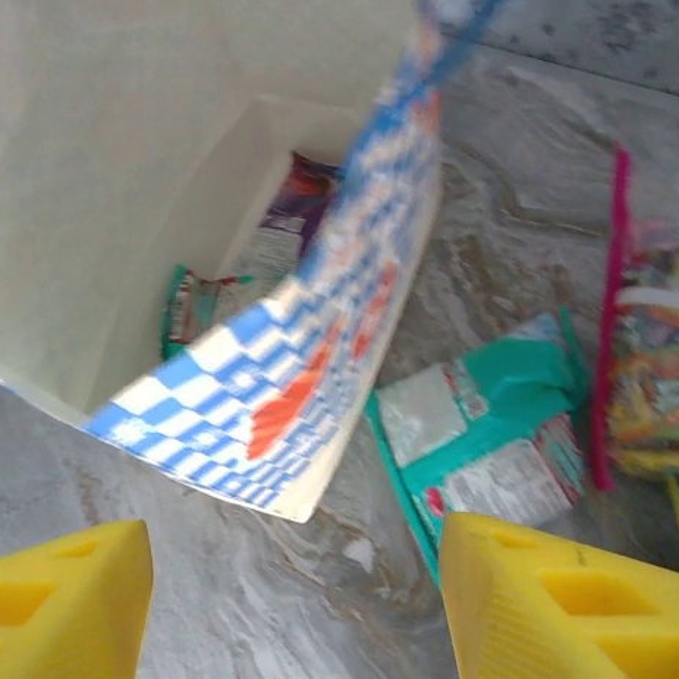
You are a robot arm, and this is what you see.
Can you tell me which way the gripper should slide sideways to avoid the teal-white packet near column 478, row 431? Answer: Left.
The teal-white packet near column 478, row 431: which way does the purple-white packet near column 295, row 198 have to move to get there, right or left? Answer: Right.
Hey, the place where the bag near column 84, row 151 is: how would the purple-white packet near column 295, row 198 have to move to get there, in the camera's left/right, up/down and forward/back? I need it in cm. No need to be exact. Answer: 13cm to the left / 0cm up / 12cm back.
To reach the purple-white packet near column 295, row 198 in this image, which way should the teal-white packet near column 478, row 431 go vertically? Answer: Up.
